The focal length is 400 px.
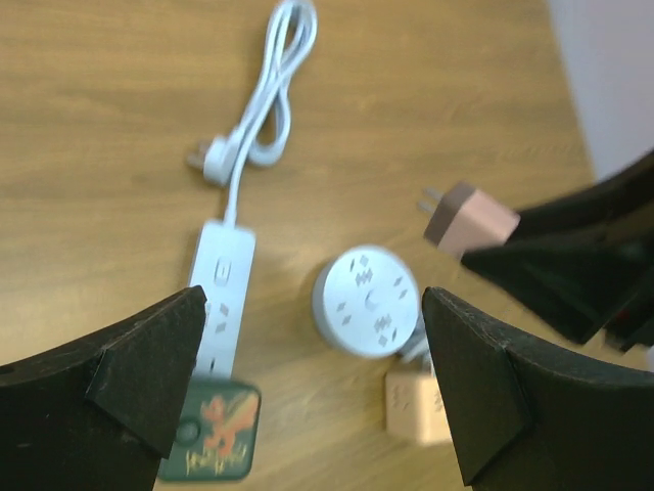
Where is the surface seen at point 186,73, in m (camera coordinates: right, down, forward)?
(-0.129, -0.160, 0.356)

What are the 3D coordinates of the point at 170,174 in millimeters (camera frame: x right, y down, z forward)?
(-134, -64, 334)

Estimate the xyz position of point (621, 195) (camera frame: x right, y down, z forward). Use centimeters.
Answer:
(15.7, -3.0, 21.2)

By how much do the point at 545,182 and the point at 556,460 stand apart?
608mm

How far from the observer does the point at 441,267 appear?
1.507 feet

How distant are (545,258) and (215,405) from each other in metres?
0.206

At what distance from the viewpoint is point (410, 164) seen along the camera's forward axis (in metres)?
0.466

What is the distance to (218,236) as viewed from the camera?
31.6 centimetres

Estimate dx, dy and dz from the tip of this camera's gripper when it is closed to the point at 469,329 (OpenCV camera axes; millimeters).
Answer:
(42, 4, -45)

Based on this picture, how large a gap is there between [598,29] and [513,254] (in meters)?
0.661

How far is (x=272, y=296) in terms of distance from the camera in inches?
14.07

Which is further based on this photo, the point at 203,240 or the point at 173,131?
the point at 173,131

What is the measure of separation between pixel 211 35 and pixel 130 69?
3.38 inches

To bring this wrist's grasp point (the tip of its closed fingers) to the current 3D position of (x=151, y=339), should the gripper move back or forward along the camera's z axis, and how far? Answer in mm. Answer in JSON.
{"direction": "back", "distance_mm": 42}

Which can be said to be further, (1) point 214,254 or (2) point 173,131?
(2) point 173,131

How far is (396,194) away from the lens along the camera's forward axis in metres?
0.448

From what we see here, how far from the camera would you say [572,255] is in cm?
20.2

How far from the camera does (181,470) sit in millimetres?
223

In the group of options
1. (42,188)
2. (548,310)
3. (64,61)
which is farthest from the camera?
(64,61)

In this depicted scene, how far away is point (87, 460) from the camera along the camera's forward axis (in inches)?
3.11

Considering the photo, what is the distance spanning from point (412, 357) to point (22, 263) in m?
0.325

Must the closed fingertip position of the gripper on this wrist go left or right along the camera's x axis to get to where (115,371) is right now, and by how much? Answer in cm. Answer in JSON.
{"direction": "left", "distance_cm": 4.2}

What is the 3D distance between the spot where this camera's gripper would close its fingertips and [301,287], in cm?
22.5

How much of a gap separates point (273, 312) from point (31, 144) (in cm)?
22.4

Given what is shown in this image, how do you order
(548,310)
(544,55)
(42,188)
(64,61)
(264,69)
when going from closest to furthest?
(548,310), (42,188), (64,61), (264,69), (544,55)

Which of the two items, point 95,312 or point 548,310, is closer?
point 548,310

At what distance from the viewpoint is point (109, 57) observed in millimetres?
327
